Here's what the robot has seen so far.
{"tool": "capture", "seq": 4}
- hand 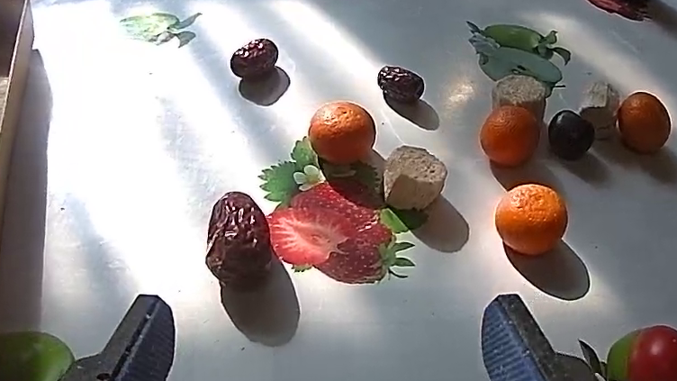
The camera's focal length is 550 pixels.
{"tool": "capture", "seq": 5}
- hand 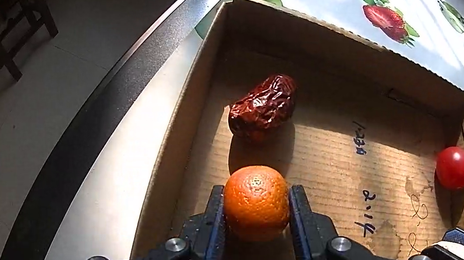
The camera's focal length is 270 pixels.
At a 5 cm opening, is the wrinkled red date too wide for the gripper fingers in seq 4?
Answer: no
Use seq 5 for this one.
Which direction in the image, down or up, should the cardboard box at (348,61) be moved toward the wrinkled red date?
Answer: down
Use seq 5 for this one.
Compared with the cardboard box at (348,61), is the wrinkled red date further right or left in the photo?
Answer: left
